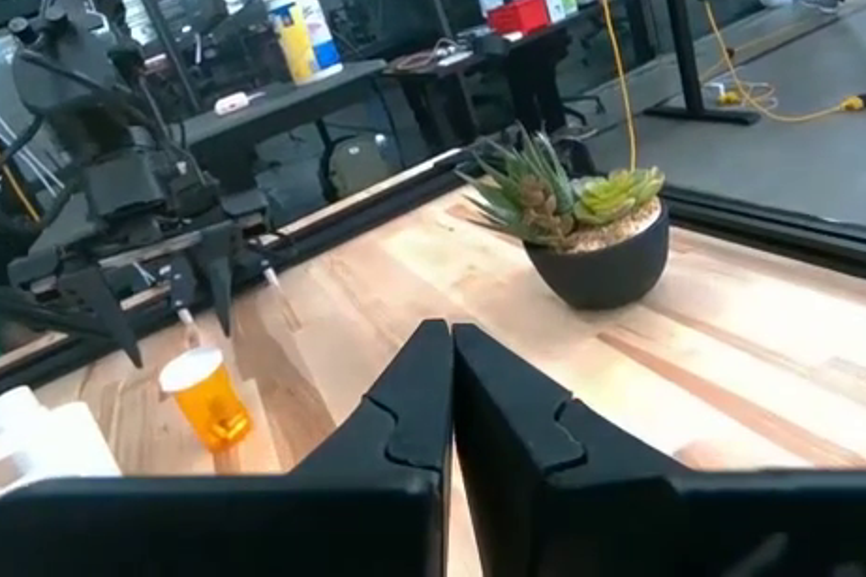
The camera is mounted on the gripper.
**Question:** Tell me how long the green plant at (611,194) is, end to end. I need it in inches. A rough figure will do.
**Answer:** 2 in

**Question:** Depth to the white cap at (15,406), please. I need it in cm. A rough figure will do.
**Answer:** 48 cm

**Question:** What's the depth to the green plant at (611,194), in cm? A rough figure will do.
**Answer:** 42 cm

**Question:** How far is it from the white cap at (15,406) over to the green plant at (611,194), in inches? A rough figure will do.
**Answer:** 19 in

